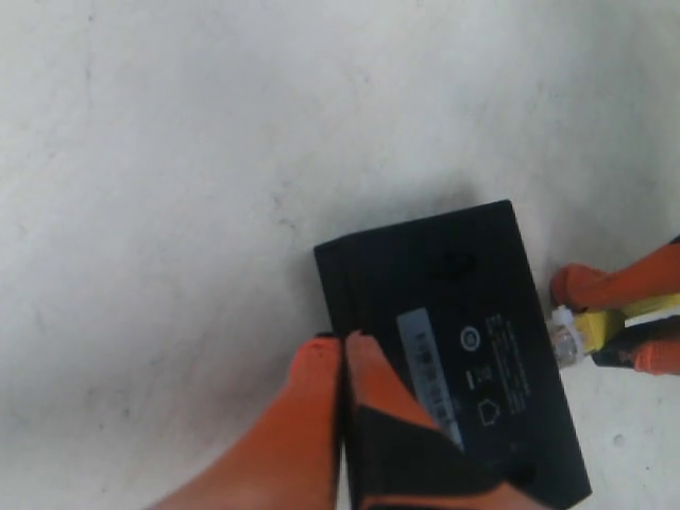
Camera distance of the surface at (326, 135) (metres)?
0.147 m
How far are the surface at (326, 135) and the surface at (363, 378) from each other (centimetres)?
7.6 cm
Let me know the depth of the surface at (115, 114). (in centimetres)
12.5 cm
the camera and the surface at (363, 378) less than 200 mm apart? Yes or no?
yes
